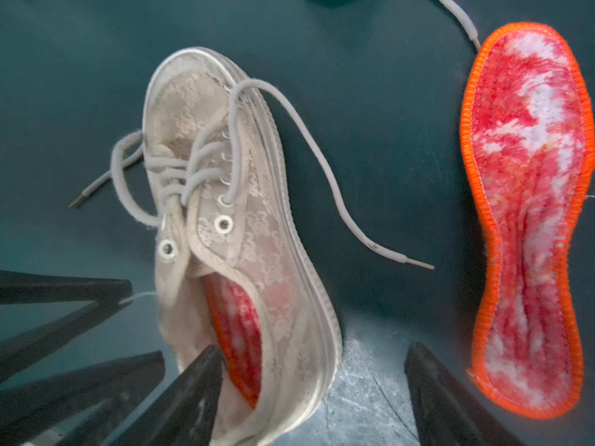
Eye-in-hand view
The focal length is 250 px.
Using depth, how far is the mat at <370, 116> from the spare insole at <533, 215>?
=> About 12.5 cm
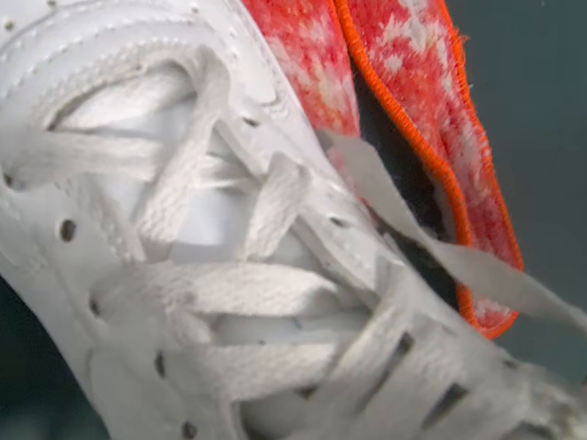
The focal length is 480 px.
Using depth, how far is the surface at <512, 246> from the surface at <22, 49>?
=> About 25.1 cm
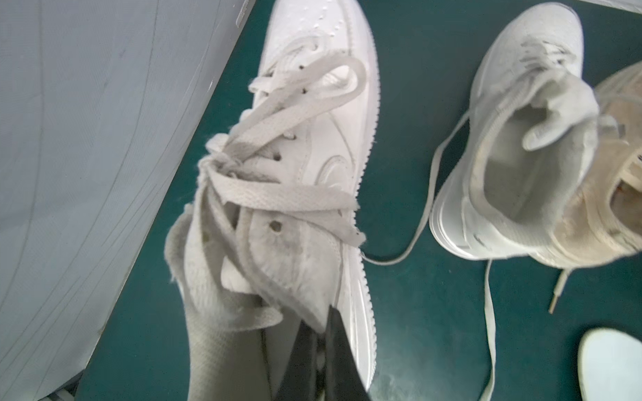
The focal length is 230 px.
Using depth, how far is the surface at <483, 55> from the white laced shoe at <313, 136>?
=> About 30.3 cm
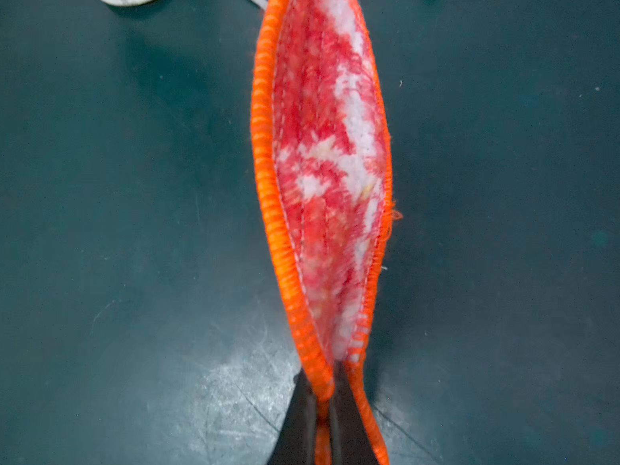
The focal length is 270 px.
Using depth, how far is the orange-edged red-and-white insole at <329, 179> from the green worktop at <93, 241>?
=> About 19.9 cm
